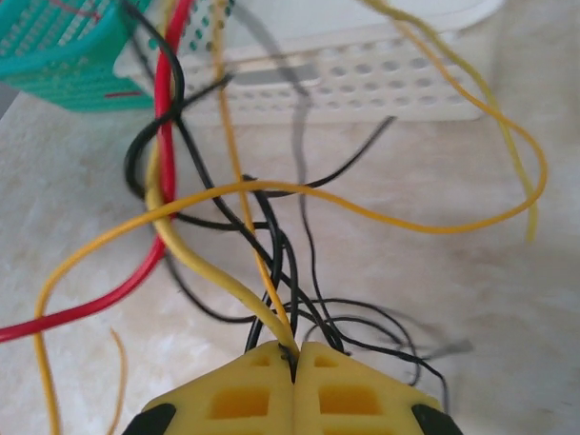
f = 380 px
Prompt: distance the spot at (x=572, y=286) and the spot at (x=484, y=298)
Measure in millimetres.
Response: 36 mm

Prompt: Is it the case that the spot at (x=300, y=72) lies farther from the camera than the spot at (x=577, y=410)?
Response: yes

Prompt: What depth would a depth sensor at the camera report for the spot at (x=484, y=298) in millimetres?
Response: 177 mm

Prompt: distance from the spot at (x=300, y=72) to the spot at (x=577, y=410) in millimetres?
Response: 206 mm

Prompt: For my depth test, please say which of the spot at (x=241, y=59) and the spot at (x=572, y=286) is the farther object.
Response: the spot at (x=241, y=59)

